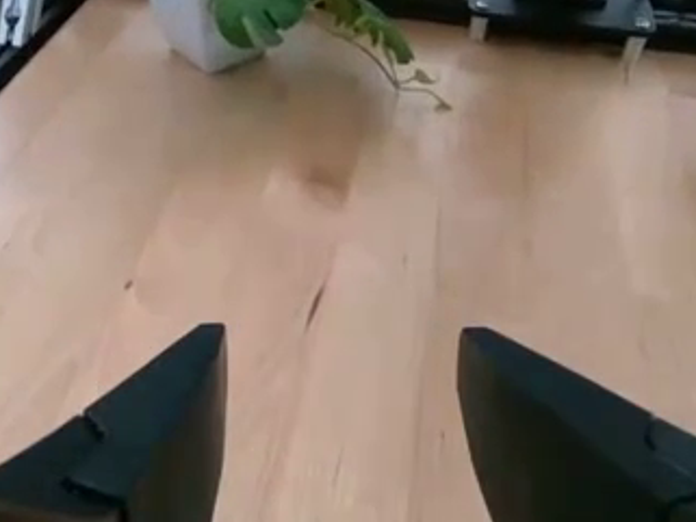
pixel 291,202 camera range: 36.8cm
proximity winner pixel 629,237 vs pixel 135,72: pixel 629,237
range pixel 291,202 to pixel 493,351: 28.0cm
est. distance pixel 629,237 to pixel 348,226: 14.3cm
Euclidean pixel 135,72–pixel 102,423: 41.5cm
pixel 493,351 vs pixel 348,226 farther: pixel 348,226
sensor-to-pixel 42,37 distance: 47.3cm
